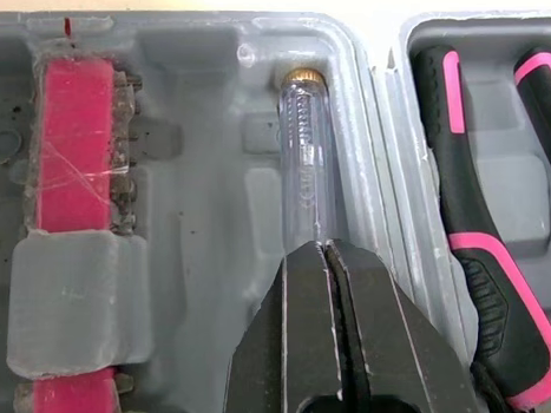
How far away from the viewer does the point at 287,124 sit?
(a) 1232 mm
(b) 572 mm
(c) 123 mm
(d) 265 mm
(c) 123 mm

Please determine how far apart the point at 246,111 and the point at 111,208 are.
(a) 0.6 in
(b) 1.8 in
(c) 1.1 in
(b) 1.8 in

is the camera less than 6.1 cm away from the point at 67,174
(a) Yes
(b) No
(b) No

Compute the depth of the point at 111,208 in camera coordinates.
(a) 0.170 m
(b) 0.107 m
(b) 0.107 m

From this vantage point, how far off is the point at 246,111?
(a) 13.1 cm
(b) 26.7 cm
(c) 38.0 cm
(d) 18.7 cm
(a) 13.1 cm

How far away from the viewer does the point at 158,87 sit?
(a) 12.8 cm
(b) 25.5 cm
(a) 12.8 cm

